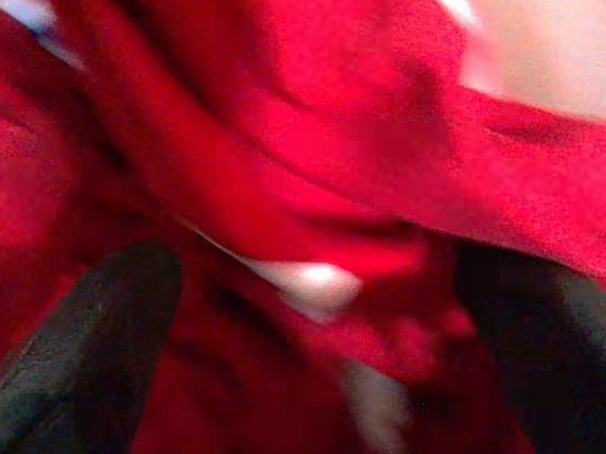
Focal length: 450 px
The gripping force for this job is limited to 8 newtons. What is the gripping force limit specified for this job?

The gripping force limit for this job is 8 newtons.

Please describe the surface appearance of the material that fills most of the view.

The material has a soft, slightly fuzzy-looking surface with loose folds and creases running across it.

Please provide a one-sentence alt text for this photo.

A blurry close-up of rumpled red fabric between two dark gripper fingers, with a small pale, shiny area near the centre.

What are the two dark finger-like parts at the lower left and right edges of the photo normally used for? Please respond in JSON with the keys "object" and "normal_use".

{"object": "gripper fingers", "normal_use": "grasping and holding objects"}

Quick one: depth of the spot at (84, 380)? A rough figure will do.

About 61mm

